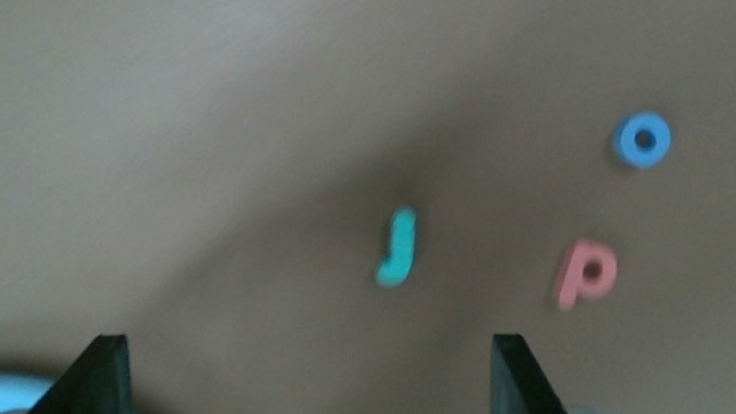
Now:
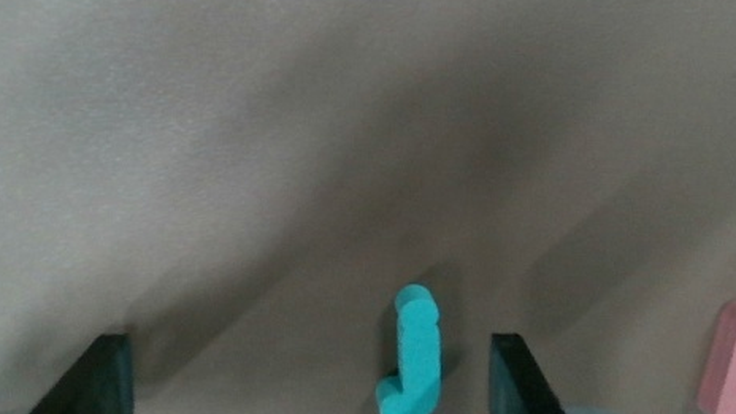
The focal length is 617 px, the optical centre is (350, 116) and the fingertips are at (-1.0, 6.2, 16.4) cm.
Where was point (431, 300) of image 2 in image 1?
[411, 218]
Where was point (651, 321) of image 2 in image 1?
[527, 245]
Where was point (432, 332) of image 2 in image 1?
[410, 234]
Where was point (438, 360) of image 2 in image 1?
[412, 251]
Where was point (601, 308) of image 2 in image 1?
[501, 235]
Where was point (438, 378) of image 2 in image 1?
[411, 261]
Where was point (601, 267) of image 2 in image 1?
[503, 213]
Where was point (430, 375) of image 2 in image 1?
[407, 259]
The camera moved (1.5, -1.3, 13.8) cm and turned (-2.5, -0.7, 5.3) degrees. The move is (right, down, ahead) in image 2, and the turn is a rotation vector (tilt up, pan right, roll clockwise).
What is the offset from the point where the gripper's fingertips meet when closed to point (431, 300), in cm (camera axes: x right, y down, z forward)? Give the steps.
In image 1: (411, 218)
Lens distortion: small
Corrected for the turn = (411, 218) rotated by (2.5, 0.7, -5.3) degrees = (426, 184)
Disparity in y = 184 - 300 = -116 px
Pixels from centre = 184 - 116 = 68 px
Depth = (focal length * move down - pixels from centre * move ahead) / disparity = (617 * (-1.3) - 68 * 13.8) / (-116) = (-802.1 - 938.4) / (-116) = -1740.5 / (-116) = 15.0 cm
Right of the camera = (x - centre x) * depth / focal length = (431 - 350) * 15.0 / 617 = 2.0 cm
Down from the camera = (y - centre y) * depth / focal length = (300 - 116) * 15.0 / 617 = 4.5 cm
From the fingertips = (right, down, depth) - fingertips = (2.0, 4.5, 15.0) - (-1.0, 6.2, 16.4) = (3.0, -1.7, -1.4) cm
Between the fingers? maybe
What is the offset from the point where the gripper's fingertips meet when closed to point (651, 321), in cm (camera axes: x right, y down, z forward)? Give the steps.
In image 1: (527, 245)
Lens distortion: small
Corrected for the turn = (527, 245) rotated by (2.5, 0.7, -5.3) degrees = (544, 200)
Disparity in y = 200 - 321 = -121 px
Pixels from centre = 200 - 116 = 84 px
Depth = (focal length * move down - pixels from centre * move ahead) / disparity = (617 * (-1.3) - 84 * 13.8) / (-121) = (-802.1 - 1159.2) / (-121) = -1961.3 / (-121) = 16.2 cm
Right of the camera = (x - centre x) * depth / focal length = (651 - 350) * 16.2 / 617 = 7.9 cm
Down from the camera = (y - centre y) * depth / focal length = (321 - 116) * 16.2 / 617 = 5.4 cm
From the fingertips = (right, down, depth) - fingertips = (7.9, 5.4, 16.2) - (-1.0, 6.2, 16.4) = (8.9, -0.8, -0.2) cm
Between the fingers? no
